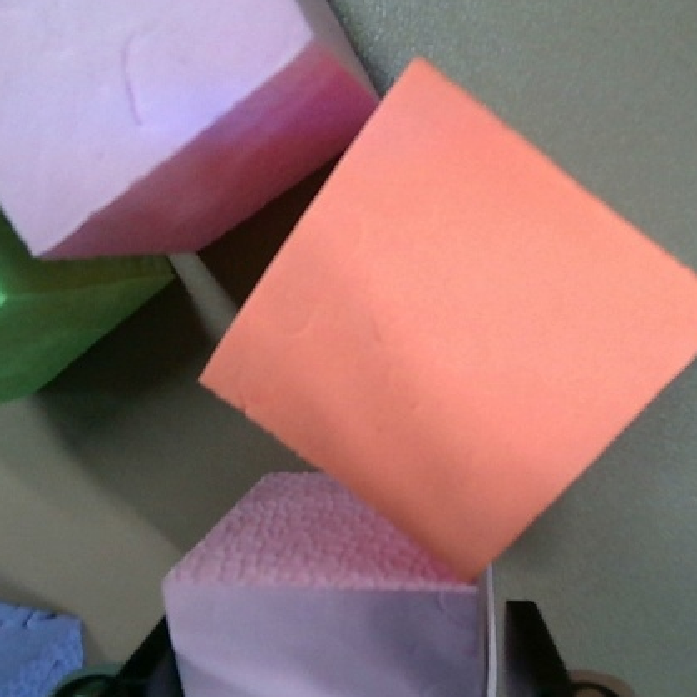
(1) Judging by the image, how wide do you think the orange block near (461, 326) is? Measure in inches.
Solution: 2.3 inches
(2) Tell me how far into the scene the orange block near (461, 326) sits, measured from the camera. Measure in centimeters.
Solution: 9.8 centimeters
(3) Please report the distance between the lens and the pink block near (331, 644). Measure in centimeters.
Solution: 11.7 centimeters
